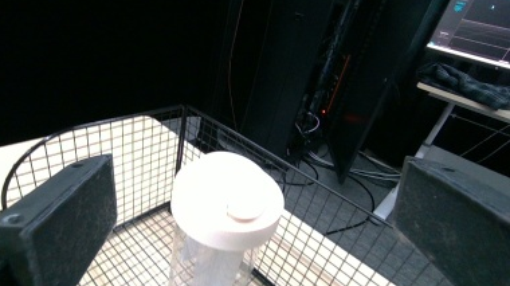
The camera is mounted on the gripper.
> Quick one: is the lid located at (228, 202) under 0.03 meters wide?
no
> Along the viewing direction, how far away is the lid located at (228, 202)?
about 7.7 inches
